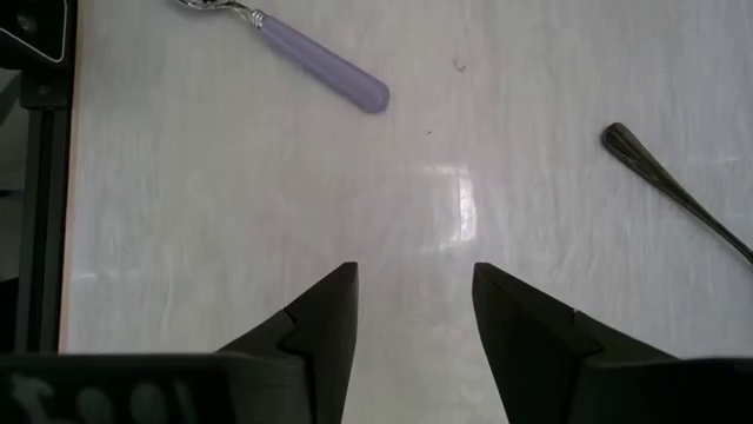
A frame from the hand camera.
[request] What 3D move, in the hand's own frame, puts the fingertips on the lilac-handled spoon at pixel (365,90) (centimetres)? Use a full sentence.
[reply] Move the gripper 2.1 centimetres to the left, 4.5 centimetres up and 14.2 centimetres forward.
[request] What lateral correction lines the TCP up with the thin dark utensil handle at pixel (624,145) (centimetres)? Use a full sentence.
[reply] Relative to the jaws, the side-to-side position of the thin dark utensil handle at pixel (624,145) is 13.9 centimetres to the right.
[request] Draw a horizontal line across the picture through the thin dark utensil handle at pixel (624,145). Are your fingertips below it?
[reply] Yes.
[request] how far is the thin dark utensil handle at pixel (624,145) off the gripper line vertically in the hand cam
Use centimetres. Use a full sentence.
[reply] From the hand camera's perspective, the thin dark utensil handle at pixel (624,145) is offset from the gripper centerline by 1.3 centimetres up.
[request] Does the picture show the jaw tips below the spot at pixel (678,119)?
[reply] Yes.
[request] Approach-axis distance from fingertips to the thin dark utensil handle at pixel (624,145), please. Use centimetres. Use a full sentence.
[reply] Ignoring sideways offset, the thin dark utensil handle at pixel (624,145) is ahead of the fingertips along the approach axis by 14.1 centimetres.
